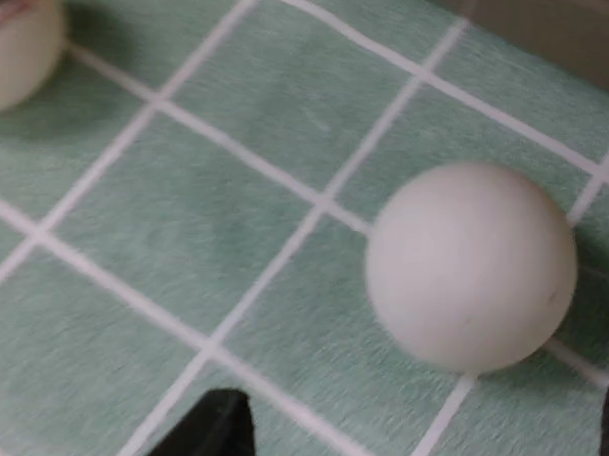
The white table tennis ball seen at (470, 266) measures 4.2 centimetres across.
